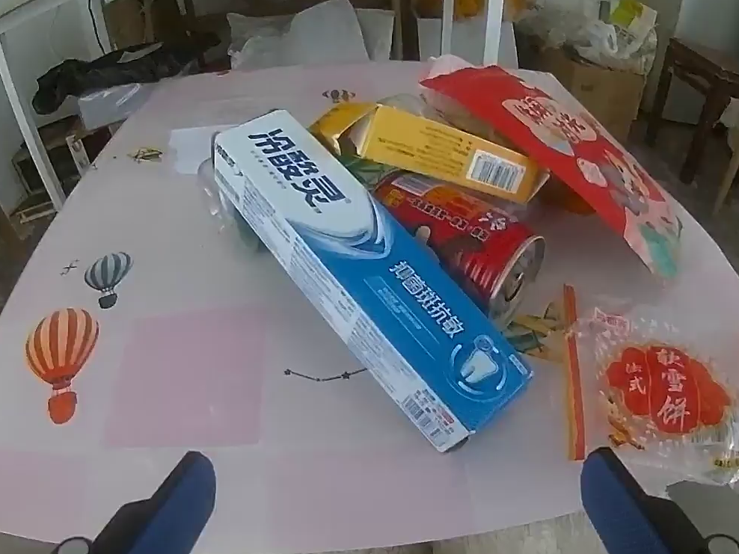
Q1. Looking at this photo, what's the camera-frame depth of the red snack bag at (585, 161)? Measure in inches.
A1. About 10.8 inches from the camera.

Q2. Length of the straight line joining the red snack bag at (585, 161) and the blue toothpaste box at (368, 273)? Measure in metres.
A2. Roughly 0.177 metres in a straight line.

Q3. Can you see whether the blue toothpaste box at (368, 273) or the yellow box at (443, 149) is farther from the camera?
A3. It's the yellow box.

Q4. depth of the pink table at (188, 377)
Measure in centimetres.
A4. Roughly 24.4 centimetres from the viewpoint.

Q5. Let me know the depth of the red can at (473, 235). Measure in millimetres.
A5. Roughly 223 millimetres.

